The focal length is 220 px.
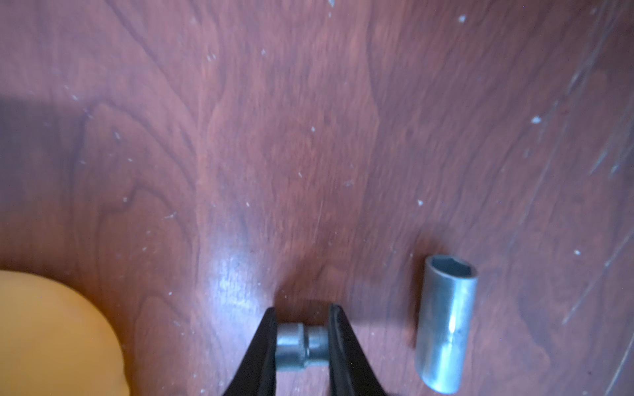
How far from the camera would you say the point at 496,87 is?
76 mm

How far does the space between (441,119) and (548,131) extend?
0.039m

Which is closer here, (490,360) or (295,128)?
(295,128)

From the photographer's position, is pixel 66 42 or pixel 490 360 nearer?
pixel 66 42

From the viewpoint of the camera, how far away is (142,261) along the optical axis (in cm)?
9.3

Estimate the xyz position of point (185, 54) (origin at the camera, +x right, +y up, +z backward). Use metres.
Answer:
(-0.042, 0.045, -0.076)

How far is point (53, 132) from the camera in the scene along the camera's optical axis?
82 mm

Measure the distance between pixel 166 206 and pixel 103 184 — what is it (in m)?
0.025

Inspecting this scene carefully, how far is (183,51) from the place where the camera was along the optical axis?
0.075m

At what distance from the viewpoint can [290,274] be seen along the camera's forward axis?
9.3 cm

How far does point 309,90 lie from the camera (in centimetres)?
7.7

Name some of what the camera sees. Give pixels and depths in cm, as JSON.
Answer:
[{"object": "wooden table", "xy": [308, 137], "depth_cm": 8.1}, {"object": "small socket", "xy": [300, 346], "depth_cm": 8.7}]

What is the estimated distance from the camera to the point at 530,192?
0.276 ft

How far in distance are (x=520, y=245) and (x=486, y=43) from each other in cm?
7.2

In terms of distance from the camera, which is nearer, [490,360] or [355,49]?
[355,49]

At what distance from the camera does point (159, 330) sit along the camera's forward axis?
100mm

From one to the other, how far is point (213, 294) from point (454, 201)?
0.105 m

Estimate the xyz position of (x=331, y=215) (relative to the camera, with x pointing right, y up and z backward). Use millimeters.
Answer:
(9, -8, -87)
